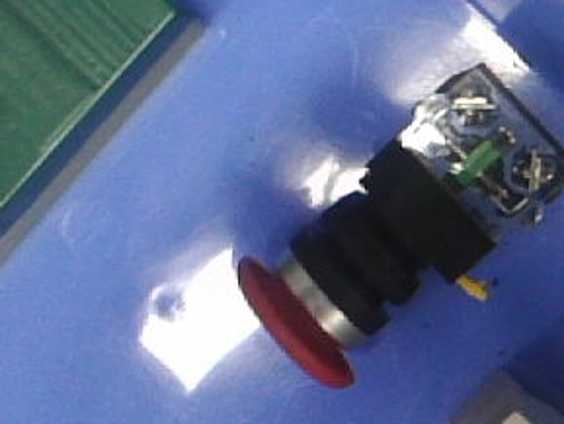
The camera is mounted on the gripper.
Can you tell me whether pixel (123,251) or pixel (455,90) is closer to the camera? pixel (455,90)
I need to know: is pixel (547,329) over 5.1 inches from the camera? yes
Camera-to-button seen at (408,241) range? 8.4 inches
